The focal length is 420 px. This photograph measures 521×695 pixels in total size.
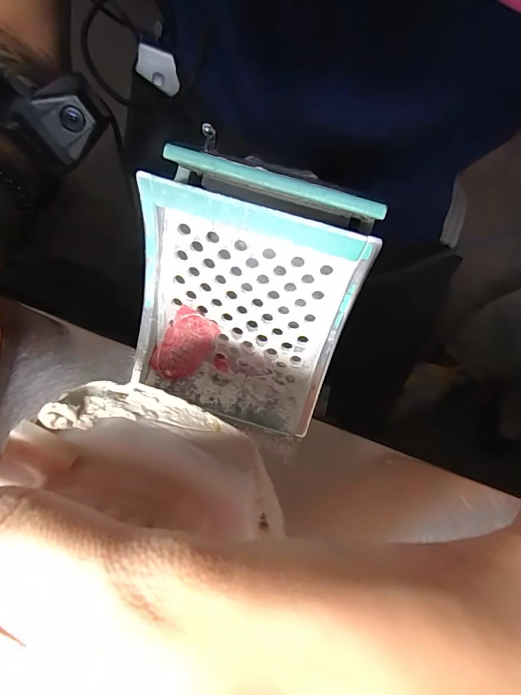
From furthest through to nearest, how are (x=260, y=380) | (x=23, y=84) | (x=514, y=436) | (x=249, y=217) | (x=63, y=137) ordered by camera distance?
(x=514, y=436) > (x=23, y=84) > (x=63, y=137) > (x=260, y=380) > (x=249, y=217)

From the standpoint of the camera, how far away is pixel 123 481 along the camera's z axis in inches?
3.74

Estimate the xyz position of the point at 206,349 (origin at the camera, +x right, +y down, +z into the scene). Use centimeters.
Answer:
(-2.2, 0.1, 16.9)

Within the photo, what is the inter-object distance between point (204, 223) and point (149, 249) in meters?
0.022

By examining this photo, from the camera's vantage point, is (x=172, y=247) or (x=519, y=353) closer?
(x=172, y=247)

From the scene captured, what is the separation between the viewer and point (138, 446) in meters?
0.099

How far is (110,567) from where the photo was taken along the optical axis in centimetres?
6.1

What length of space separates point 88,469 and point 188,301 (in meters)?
0.078

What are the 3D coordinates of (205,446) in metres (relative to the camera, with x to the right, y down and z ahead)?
(-0.013, 0.024, 0.102)

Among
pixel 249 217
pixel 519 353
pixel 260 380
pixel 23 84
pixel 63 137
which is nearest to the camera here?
pixel 249 217

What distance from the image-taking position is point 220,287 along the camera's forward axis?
15.2cm

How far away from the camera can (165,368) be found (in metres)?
0.172

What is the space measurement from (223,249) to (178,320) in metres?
0.036

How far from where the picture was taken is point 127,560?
6.1cm

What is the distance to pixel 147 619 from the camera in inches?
2.18

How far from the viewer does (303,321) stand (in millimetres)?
153

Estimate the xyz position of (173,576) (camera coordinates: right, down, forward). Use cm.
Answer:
(-1.2, 3.2, 5.9)

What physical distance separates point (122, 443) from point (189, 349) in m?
0.074

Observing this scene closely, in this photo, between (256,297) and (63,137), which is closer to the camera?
(256,297)

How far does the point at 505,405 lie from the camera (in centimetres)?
101.2

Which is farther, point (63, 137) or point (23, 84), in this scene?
point (23, 84)

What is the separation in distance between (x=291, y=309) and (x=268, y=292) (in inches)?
0.41
